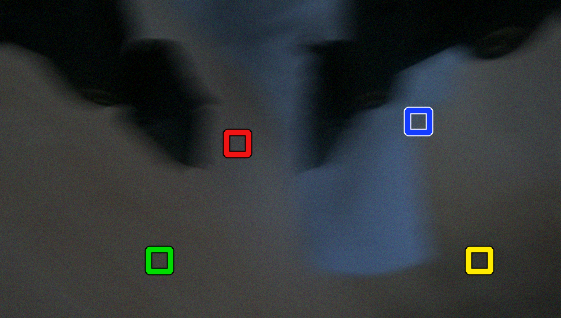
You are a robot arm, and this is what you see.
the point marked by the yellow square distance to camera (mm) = 181
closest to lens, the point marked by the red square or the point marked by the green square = point marked by the red square
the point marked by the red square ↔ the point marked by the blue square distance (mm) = 104
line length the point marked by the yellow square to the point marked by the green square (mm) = 217
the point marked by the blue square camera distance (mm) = 157
